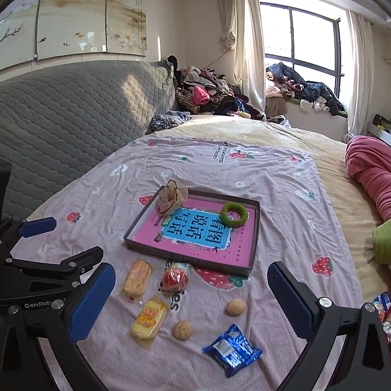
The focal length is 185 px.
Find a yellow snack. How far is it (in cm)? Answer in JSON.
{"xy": [149, 320], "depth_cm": 26.3}
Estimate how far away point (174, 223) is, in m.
0.490
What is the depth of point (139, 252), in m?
0.423
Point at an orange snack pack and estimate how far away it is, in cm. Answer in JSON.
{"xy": [137, 278], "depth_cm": 33.4}
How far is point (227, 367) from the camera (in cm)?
20.6
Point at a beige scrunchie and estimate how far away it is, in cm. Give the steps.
Position in the image: (171, 197)
Edges: (157, 212), (183, 184)
Apparent span = √((183 - 157)² + (212 - 184)²) = 38 px
Actual span ≈ 10.9 cm
Depth = focal length × actual span / apparent span = 185 × 10.9 / 38 = 53.1 cm
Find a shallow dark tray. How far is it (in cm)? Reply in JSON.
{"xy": [257, 228], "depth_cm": 44.1}
